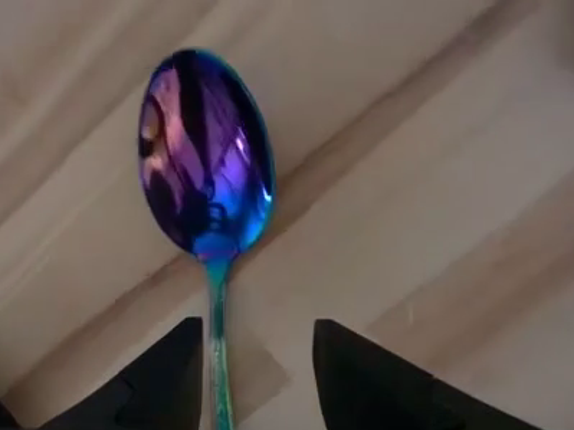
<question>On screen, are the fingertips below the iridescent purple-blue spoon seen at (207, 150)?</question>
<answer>Yes.</answer>
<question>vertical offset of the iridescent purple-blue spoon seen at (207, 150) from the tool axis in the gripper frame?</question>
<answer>1.6 inches up.</answer>
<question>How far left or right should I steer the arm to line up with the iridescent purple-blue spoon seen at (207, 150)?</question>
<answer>0.6 inches to the left.</answer>
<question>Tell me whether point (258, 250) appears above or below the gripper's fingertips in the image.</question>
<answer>Above.</answer>
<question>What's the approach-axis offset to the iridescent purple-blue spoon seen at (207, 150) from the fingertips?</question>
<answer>About 1.7 inches.</answer>
